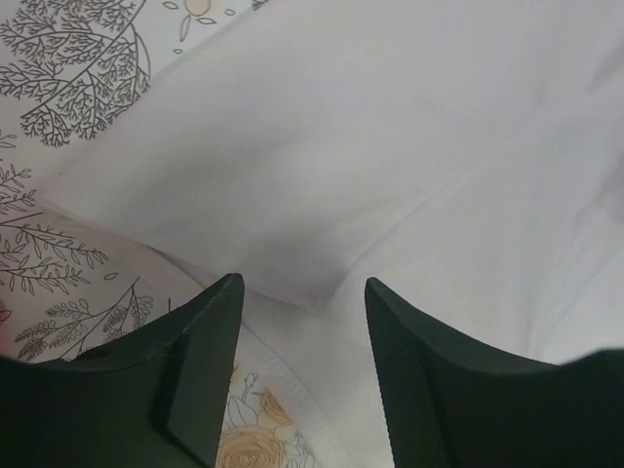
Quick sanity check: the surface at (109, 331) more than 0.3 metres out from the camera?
No
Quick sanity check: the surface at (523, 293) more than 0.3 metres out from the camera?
No
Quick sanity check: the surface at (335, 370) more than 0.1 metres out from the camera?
Yes
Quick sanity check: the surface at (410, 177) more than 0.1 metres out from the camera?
Yes
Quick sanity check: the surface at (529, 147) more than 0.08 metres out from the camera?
Yes
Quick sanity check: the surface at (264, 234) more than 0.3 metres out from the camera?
No
